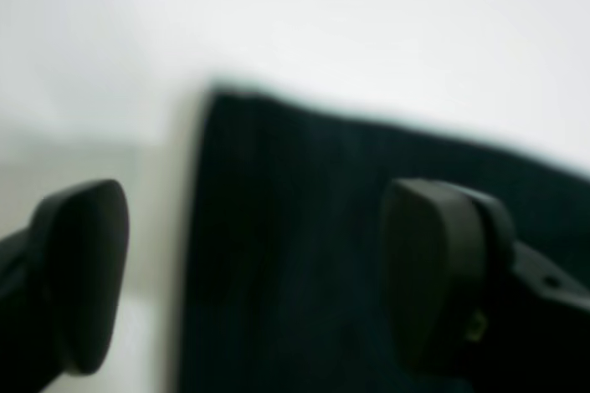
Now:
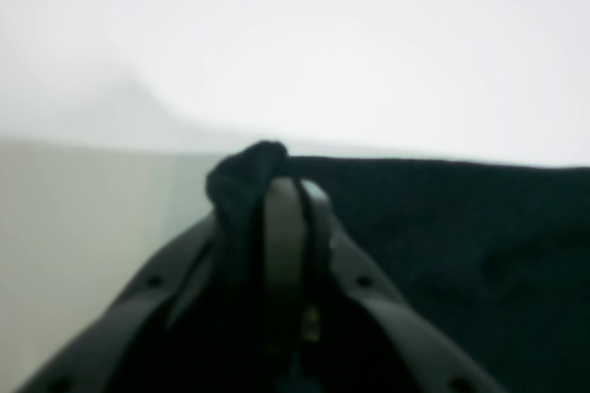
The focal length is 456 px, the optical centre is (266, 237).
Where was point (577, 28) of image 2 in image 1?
out of view
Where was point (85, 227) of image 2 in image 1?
[172, 153]
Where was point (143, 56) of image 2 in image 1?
out of view
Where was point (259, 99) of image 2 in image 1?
[364, 49]
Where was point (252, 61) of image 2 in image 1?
[362, 7]
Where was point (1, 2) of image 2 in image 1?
out of view
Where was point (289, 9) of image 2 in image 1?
out of view
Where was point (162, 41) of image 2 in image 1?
out of view
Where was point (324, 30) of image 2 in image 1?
out of view
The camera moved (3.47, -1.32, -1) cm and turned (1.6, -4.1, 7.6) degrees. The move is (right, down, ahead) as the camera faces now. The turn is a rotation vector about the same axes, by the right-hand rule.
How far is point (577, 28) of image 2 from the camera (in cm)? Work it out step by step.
Same point in image 1: out of view, so can't triangulate
Depth by eye ≈ 17.7 cm
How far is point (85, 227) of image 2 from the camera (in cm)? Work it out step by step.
Same point in image 1: (172, 153)
Lens distortion: small
Without the rotation = (172, 153) rotated by (-1.6, 4.1, -7.6) degrees = (197, 178)
Parallax in x = 197 - 85 = 112 px
Pixels from centre = 197 - 266 = -69 px
Depth = (focal length * move right - pixels from centre * move ahead) / parallax = (456 * 3.47 - (-69) * (-1)) / 112 = (1582.32 - 69) / 112 = 1513.32 / 112 = 13.5 cm
